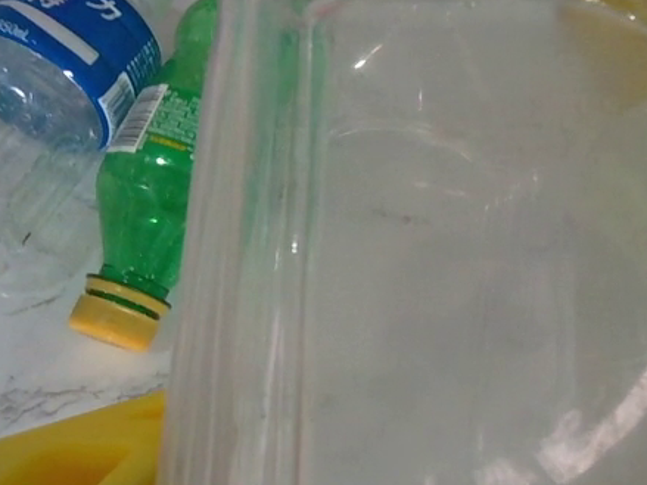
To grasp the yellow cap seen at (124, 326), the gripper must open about 1 inch.
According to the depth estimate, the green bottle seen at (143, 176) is 8 inches from the camera.
